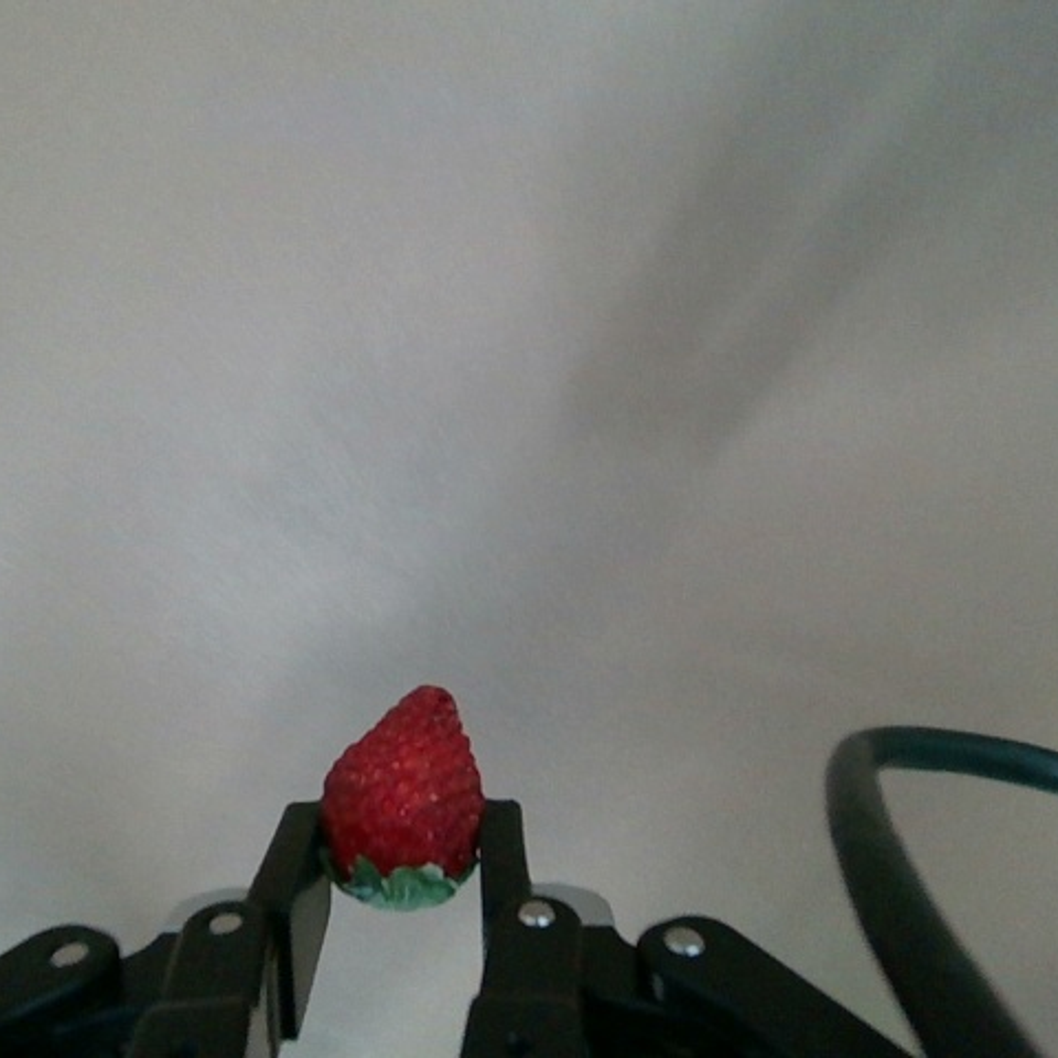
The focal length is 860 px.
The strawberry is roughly 2.7cm across.
